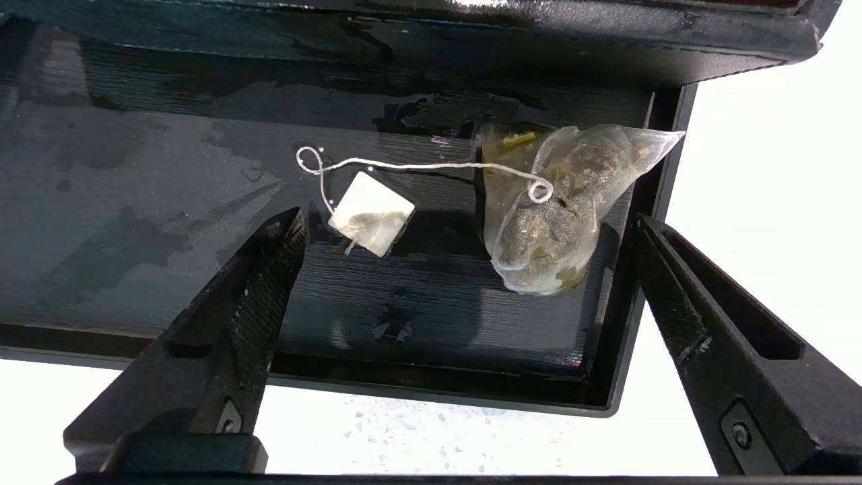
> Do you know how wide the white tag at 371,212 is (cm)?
Roughly 2.2 centimeters.
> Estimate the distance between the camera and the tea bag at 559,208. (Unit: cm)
Maybe 11.9 centimeters.
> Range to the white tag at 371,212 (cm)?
14.4 centimeters.
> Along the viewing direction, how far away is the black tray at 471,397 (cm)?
I'd say 15.4 centimeters.
